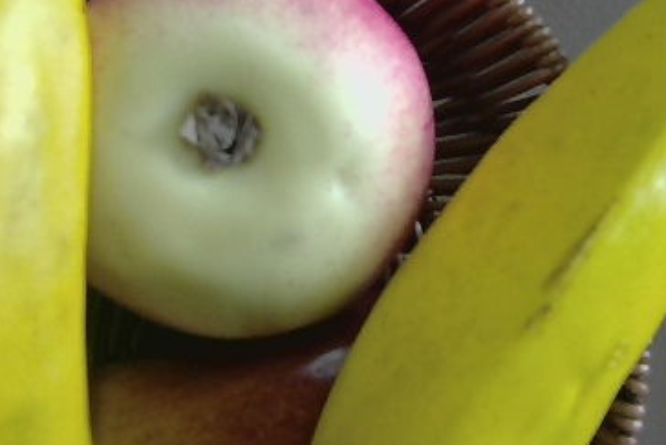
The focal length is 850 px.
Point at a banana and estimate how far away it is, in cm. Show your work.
Position in the image: (491, 359)
Opposite edges: (456, 198), (656, 326)
Span in pixels = √((656 − 456)² + (326 − 198)²) = 237 px
Physical span ≈ 3.2 cm
Depth = focal length × physical span / span in pixels = 850 × 3.2 / 237 = 11.5 cm
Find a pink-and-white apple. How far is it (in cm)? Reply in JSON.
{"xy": [264, 158], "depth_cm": 14.4}
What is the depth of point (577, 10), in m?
0.230
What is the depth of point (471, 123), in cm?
20.2
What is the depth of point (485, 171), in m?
0.125
